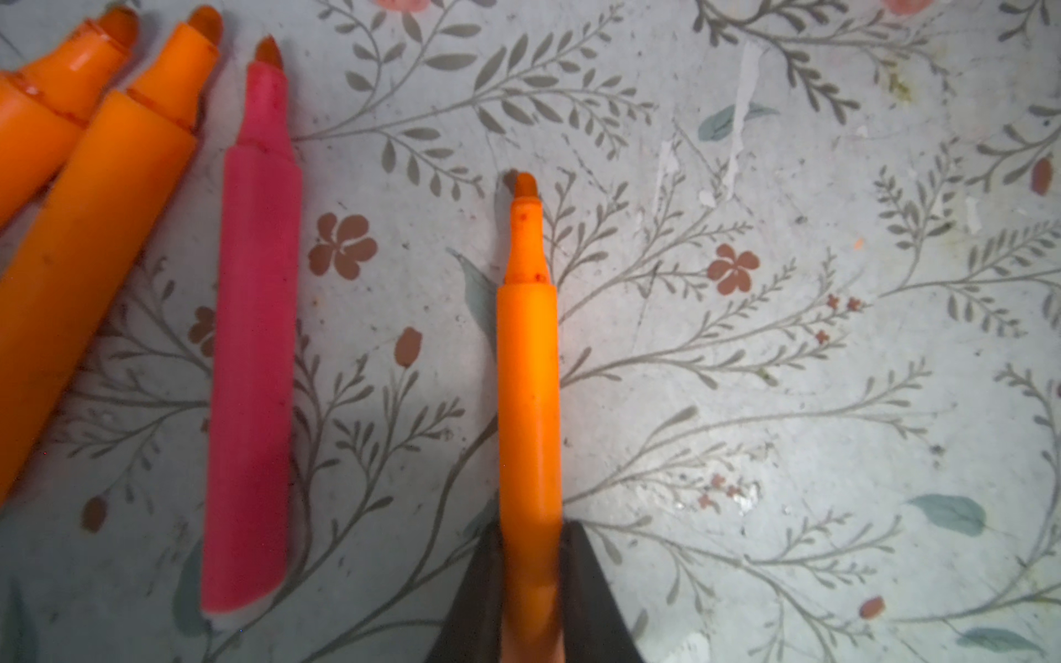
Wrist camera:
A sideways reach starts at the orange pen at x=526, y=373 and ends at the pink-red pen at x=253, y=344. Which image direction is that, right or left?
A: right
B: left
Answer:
B
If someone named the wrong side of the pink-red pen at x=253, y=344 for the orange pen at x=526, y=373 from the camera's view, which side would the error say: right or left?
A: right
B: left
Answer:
B
